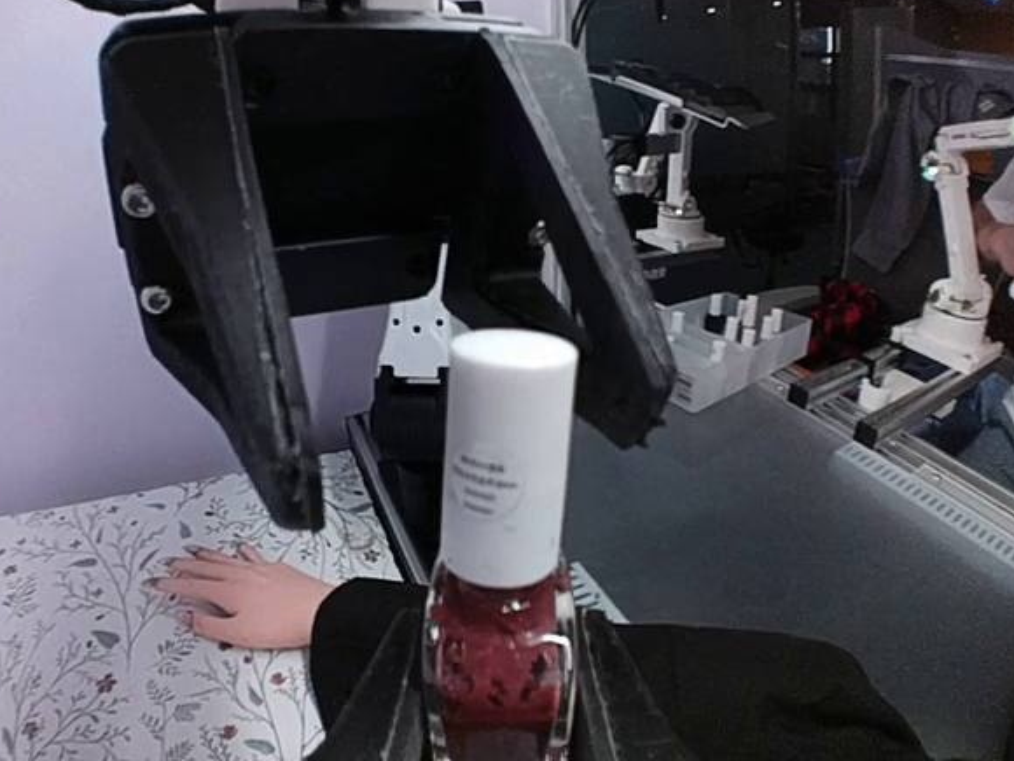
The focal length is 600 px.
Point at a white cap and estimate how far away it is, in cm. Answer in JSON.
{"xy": [513, 377], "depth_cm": 6.5}
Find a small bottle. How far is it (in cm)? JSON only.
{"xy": [497, 630], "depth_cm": 7.0}
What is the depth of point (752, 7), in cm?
336.9
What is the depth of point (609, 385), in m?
0.09
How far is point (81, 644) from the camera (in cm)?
35.7
